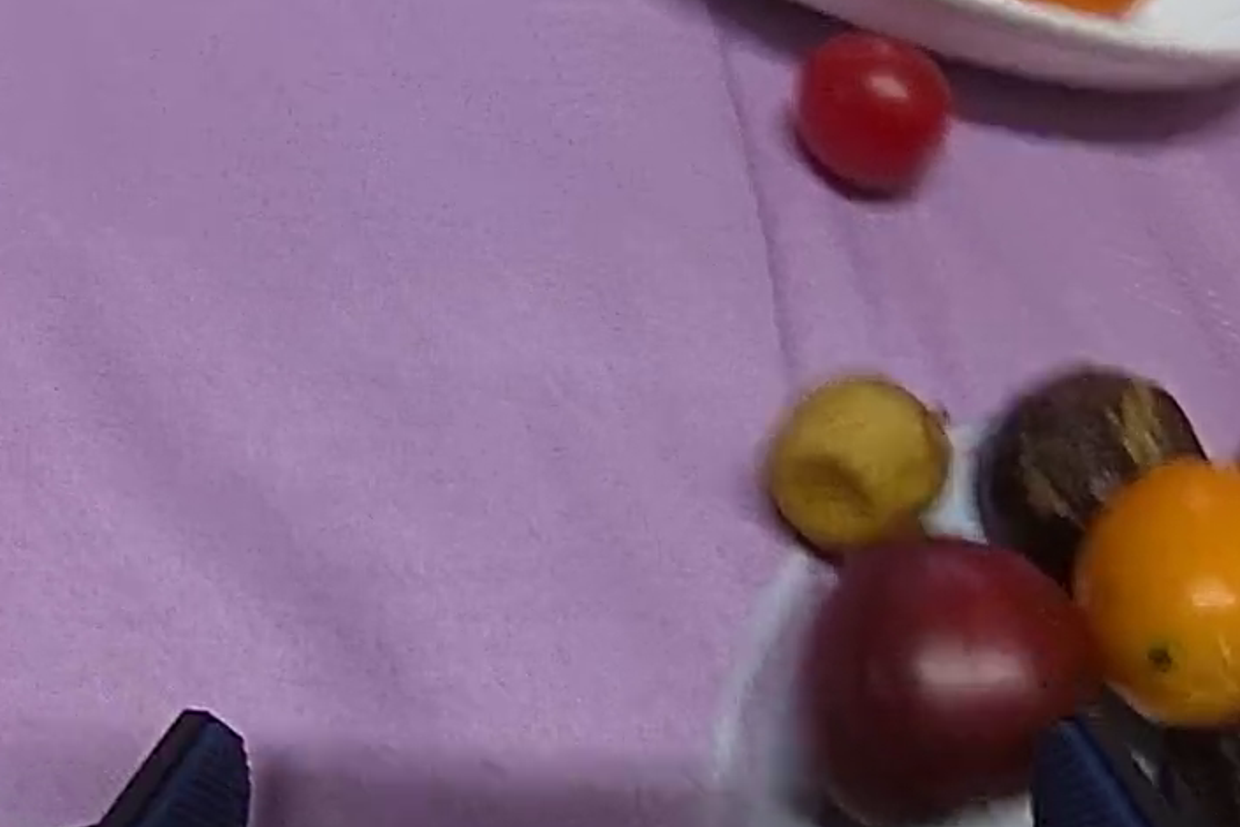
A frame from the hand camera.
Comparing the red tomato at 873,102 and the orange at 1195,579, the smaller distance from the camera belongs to the orange.
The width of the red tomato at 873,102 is 0.029 metres.
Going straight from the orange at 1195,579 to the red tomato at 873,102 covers 0.110 metres.
